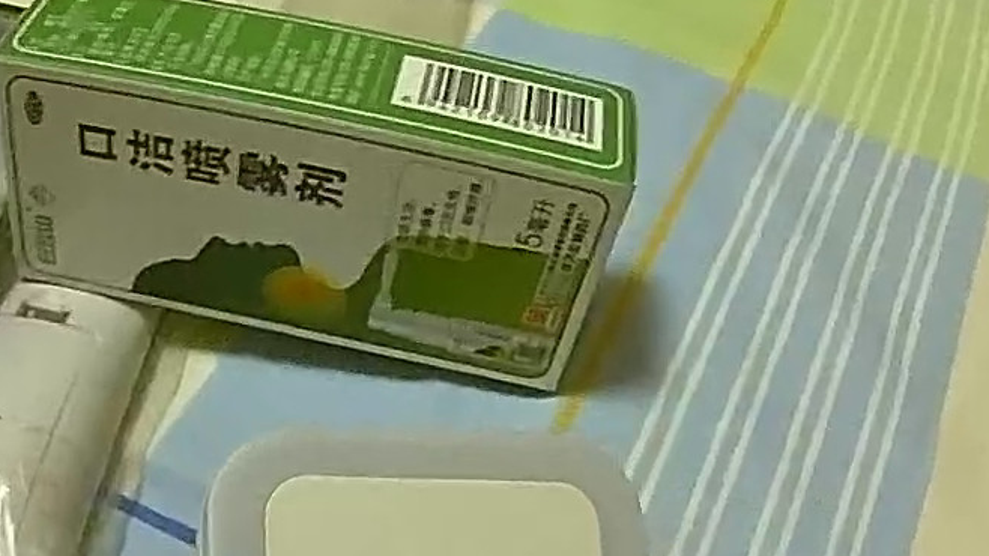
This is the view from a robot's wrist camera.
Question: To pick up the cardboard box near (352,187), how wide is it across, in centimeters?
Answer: 5.9

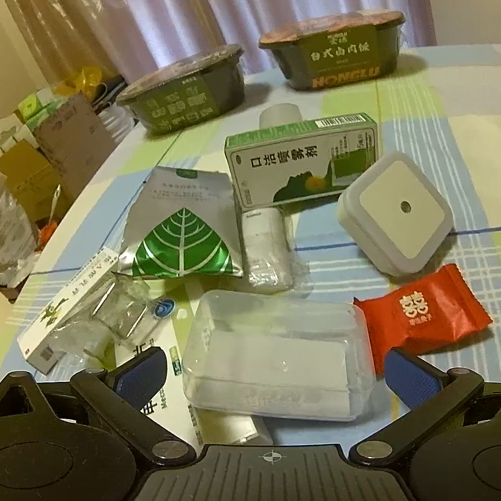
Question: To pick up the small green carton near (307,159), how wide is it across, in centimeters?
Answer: 6.0

